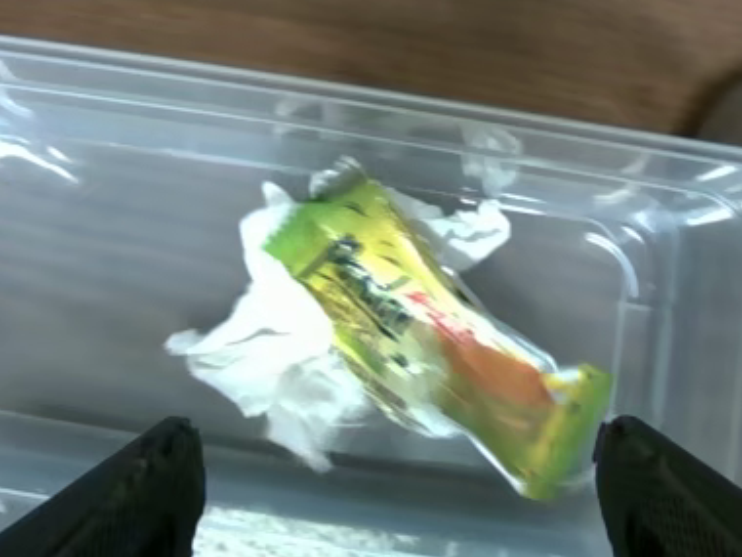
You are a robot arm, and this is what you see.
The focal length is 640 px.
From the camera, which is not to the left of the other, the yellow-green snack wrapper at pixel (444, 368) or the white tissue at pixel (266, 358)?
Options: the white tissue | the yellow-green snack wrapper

the yellow-green snack wrapper

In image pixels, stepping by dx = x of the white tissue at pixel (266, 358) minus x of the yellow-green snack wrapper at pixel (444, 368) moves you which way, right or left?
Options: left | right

left

